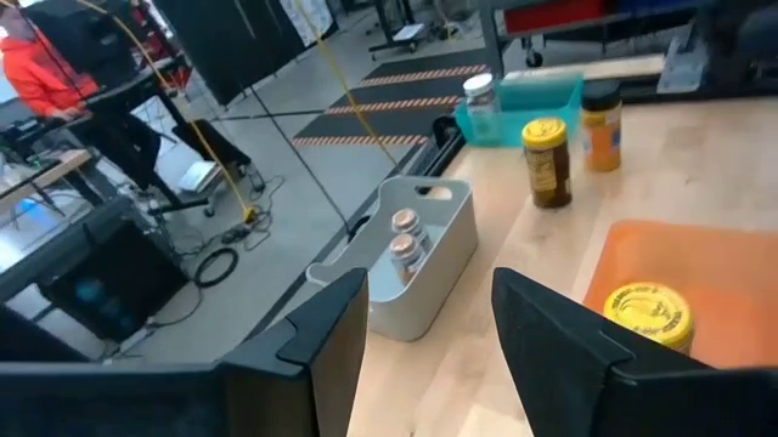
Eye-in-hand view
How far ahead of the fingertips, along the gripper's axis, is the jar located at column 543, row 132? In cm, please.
36.4
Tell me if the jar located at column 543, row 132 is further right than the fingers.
Yep.
